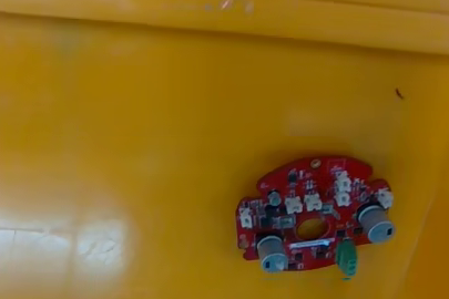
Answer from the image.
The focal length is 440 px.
1. Tell me the distance between the camera and the green terminal block at (345, 255). Measure in centimetres. Digits only.
26
2. Does the green terminal block at (345, 255) fit in 3 cm of space side to side?
yes
